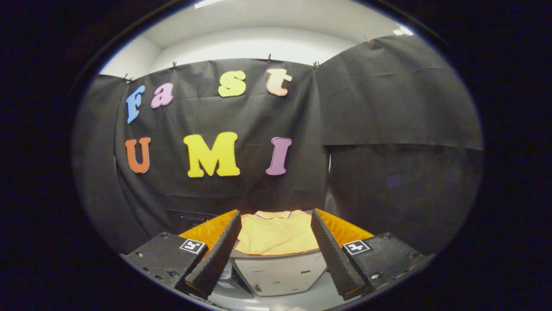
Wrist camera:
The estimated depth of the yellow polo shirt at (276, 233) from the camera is 42.2 centimetres.
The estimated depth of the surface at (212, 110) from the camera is 78.9 centimetres.
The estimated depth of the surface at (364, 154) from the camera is 64.3 centimetres.
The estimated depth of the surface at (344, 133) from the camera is 74.6 centimetres.
